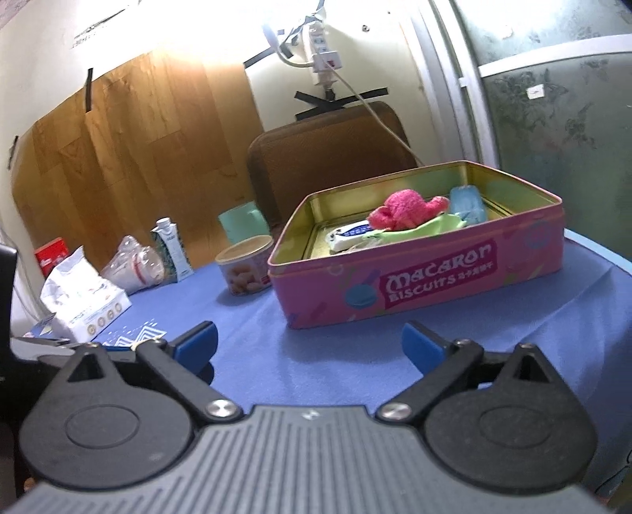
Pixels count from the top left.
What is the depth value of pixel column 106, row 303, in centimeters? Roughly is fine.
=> 42 centimeters
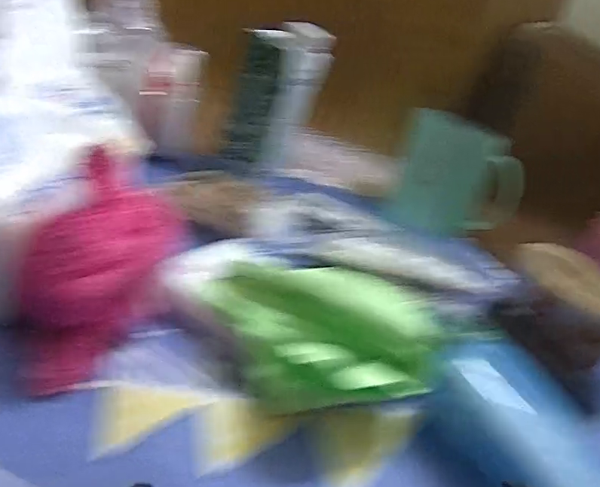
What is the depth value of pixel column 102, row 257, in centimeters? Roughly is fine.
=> 17 centimeters
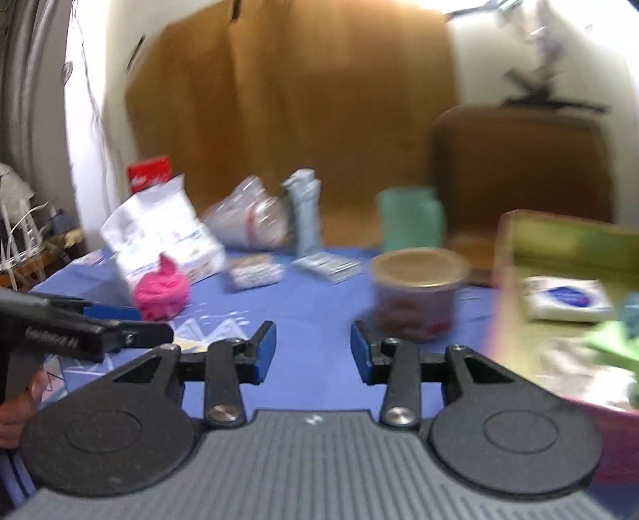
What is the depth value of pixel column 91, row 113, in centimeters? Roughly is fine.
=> 61 centimeters
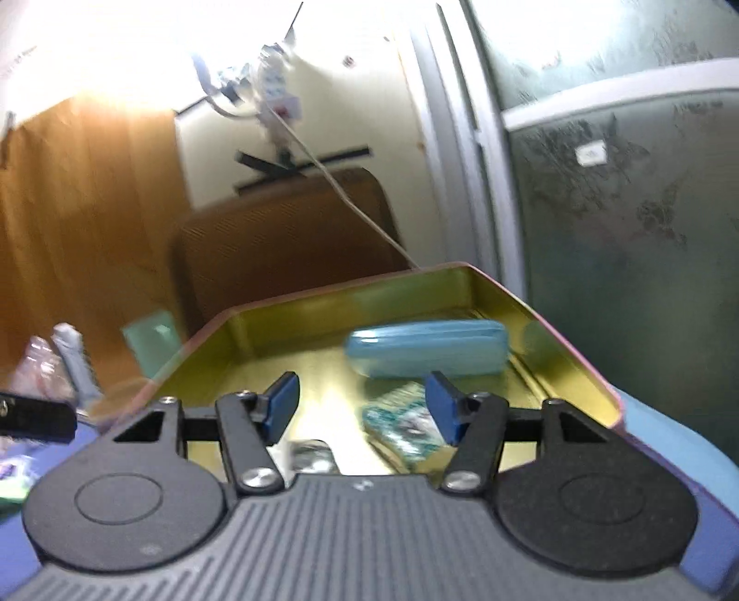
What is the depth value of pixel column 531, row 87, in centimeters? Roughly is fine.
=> 31 centimeters
